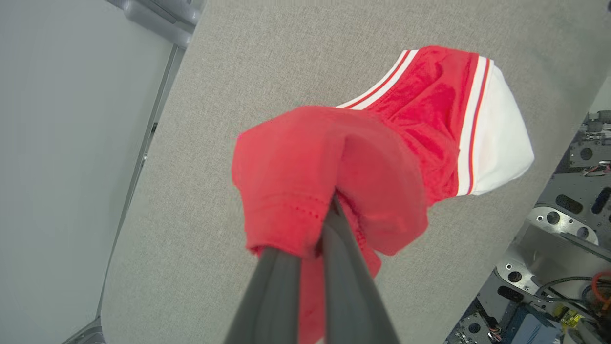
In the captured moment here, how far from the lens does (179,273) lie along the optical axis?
0.327m

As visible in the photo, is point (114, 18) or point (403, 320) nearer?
point (403, 320)

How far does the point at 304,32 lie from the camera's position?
266mm

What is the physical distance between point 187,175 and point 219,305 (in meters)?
0.185

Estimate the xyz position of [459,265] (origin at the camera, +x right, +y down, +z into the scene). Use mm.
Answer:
(185, 113, 285)

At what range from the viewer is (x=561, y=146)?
0.255m

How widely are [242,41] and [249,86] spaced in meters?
0.053

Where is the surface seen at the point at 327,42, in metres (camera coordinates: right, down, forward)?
(0.026, -0.147, 0.267)

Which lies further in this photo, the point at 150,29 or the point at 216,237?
the point at 150,29

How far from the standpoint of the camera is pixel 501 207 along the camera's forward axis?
0.266 meters

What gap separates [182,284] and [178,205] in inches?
4.60

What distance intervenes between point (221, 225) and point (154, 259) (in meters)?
0.122

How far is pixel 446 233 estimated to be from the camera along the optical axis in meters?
0.277

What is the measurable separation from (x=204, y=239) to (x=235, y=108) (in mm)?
170

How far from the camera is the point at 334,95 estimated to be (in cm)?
27.0

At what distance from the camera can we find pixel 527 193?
0.860ft

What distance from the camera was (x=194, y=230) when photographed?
0.307 m

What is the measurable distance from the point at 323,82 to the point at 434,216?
198 millimetres

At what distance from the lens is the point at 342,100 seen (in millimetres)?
271

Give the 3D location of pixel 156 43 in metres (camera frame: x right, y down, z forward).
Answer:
(-0.341, -0.294, 0.527)

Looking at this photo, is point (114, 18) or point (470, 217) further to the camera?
point (114, 18)
